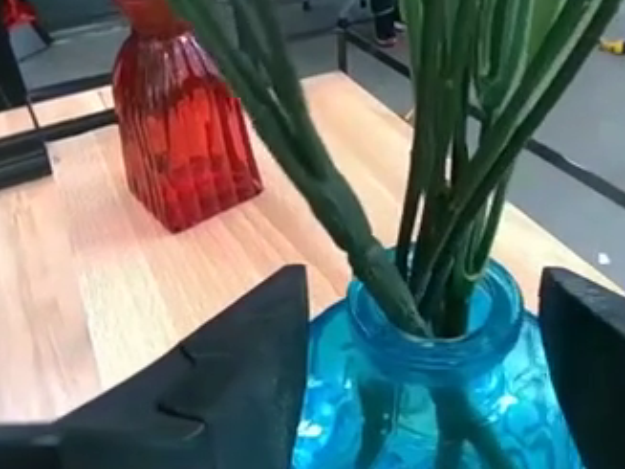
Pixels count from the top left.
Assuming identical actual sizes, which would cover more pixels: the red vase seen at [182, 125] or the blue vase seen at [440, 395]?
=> The blue vase.
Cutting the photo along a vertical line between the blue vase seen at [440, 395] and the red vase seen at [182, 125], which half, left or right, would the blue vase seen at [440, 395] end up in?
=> Right.
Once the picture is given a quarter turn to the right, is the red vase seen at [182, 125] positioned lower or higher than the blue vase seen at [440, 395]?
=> Higher.
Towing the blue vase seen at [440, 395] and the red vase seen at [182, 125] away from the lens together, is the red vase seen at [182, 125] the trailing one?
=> No.
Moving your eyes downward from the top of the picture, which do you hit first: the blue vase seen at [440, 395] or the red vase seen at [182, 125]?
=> The red vase.
